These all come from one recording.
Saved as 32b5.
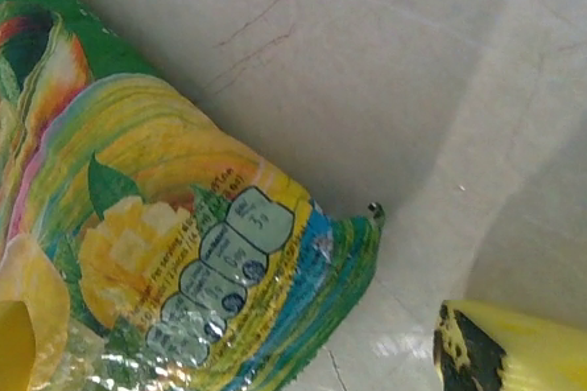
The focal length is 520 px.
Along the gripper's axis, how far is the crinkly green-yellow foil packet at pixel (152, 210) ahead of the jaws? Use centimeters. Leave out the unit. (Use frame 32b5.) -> 1
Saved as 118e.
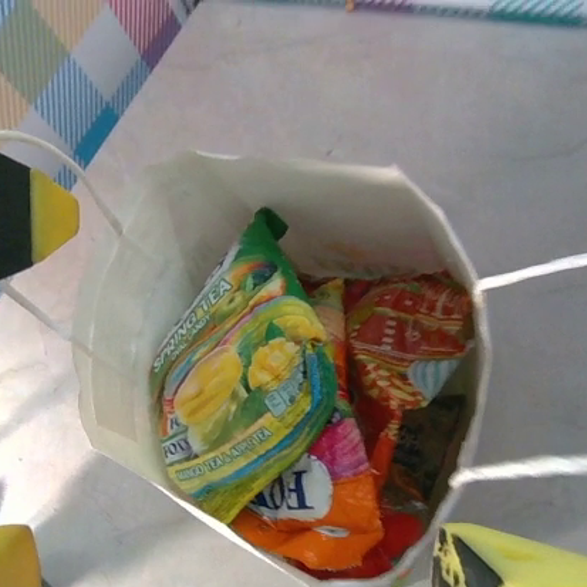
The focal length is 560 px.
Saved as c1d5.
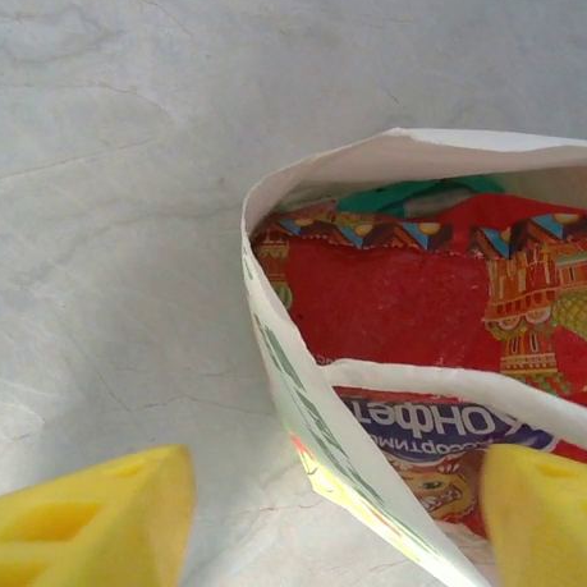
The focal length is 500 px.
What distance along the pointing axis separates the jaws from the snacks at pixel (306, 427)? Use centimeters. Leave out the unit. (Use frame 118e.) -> 14
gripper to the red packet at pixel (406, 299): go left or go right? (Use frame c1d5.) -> right
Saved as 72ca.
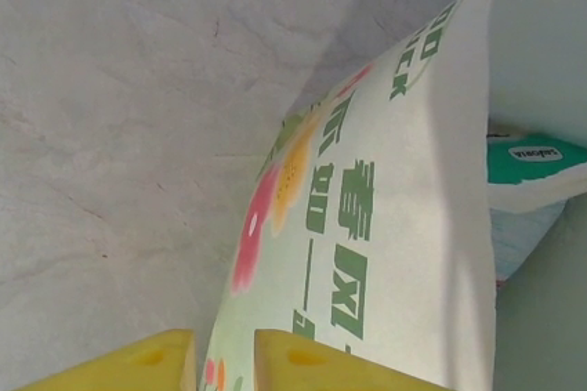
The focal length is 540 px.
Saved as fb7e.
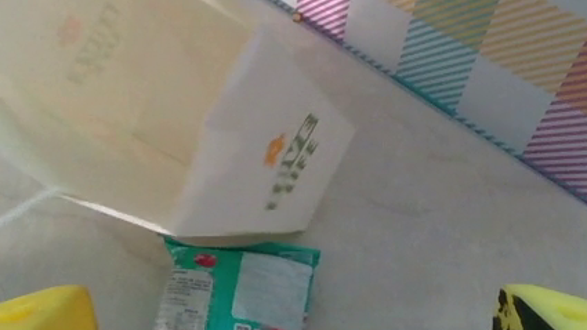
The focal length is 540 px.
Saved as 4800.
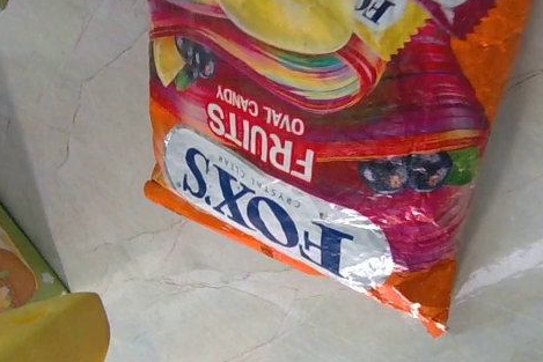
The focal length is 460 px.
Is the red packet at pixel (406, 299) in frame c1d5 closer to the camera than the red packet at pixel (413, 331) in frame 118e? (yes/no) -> Yes
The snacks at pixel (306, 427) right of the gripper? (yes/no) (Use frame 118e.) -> Yes
